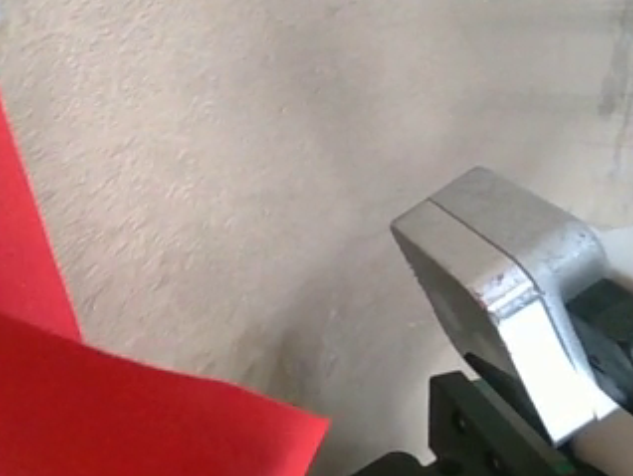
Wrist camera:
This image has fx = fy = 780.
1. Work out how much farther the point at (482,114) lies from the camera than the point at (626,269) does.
About 13.4 centimetres.
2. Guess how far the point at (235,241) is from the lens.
15.9 centimetres.
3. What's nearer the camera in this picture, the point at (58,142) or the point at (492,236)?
The point at (58,142), I think.
